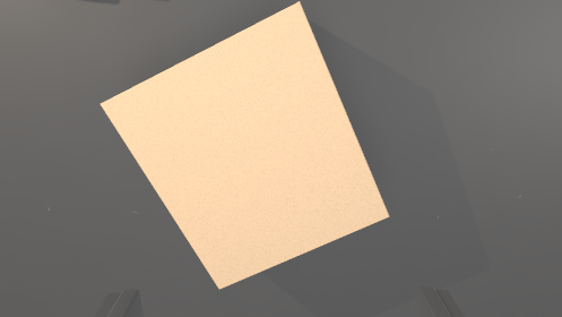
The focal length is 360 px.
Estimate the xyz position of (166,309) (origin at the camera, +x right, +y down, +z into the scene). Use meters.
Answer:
(-0.149, 0.197, 0.468)

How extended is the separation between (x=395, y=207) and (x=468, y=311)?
0.194 metres

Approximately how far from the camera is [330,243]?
44.5 centimetres

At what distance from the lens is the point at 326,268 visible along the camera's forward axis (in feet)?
1.496

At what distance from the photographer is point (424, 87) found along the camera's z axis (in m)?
0.391

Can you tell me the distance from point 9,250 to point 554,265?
68.3 cm

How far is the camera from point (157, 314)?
1.540 feet

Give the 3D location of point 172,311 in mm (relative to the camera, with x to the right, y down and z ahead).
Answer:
(-142, 201, 469)

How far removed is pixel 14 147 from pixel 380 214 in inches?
15.60

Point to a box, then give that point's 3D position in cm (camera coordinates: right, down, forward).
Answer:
(251,148), at (-2.6, -0.8, 32.0)

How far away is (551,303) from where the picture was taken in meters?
0.483

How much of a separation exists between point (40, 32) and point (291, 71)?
0.261 meters

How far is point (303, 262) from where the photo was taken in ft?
1.483

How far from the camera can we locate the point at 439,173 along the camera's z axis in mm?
422

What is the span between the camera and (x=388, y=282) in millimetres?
465
